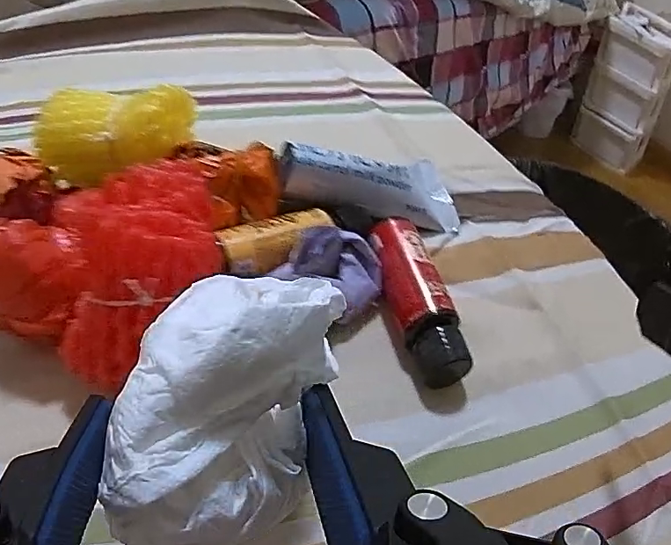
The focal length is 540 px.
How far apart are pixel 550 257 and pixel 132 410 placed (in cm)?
23.0

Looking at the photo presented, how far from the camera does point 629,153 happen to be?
1770mm

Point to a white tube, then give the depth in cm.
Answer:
(367, 184), 23.8 cm

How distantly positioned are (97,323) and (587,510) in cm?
17.9

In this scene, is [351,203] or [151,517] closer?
[151,517]

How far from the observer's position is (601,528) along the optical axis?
0.162m

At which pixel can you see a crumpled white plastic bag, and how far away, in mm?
(217, 412), 98 mm

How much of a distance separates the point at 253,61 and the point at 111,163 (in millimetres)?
212

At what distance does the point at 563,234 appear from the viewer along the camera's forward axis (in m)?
0.282

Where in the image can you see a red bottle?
(419,298)

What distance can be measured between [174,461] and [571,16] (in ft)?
5.270

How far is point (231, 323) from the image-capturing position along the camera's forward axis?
0.339 ft

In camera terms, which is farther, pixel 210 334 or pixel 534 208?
pixel 534 208

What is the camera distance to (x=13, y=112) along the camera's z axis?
0.972 feet

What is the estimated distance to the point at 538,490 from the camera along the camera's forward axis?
0.558ft

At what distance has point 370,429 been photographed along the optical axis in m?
0.178

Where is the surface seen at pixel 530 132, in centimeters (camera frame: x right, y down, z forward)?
(72.7, -49.1, 182.7)

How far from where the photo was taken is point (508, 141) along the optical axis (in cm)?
178.4

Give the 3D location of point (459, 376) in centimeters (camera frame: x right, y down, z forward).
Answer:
(4.7, 3.8, 19.4)

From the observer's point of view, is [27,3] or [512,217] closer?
[512,217]
